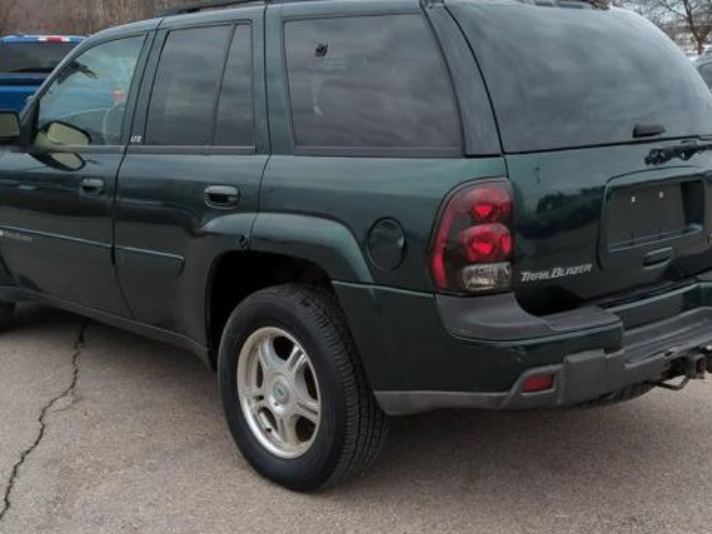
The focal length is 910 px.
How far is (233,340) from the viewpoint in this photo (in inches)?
144

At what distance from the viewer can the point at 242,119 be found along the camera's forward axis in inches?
145

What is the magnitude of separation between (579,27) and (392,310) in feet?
4.40

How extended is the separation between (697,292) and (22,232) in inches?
135

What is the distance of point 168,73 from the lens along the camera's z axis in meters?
4.10

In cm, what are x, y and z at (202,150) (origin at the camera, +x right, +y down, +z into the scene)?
(-65, -49, 382)

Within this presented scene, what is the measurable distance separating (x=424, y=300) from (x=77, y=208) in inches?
86.9

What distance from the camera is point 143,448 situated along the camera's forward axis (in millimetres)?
3983

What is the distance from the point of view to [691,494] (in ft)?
11.4

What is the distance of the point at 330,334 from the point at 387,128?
2.50 ft

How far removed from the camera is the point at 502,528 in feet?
10.7

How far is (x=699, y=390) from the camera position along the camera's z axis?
14.9 ft

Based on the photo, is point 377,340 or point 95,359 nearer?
point 377,340

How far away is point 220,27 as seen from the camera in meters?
3.90

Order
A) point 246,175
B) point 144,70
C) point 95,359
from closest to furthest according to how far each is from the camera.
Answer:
1. point 246,175
2. point 144,70
3. point 95,359

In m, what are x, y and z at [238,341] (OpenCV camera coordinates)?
(-0.47, 0.30, 3.64)

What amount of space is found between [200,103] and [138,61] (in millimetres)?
587

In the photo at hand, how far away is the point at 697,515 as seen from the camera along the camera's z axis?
3.30 m

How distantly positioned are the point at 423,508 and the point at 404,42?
5.63 feet

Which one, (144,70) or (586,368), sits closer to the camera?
(586,368)

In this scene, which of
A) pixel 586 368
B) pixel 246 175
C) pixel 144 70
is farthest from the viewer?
pixel 144 70

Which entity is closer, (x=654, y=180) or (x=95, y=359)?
(x=654, y=180)

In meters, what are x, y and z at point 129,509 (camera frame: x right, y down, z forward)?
(-0.85, 0.91, 3.43)
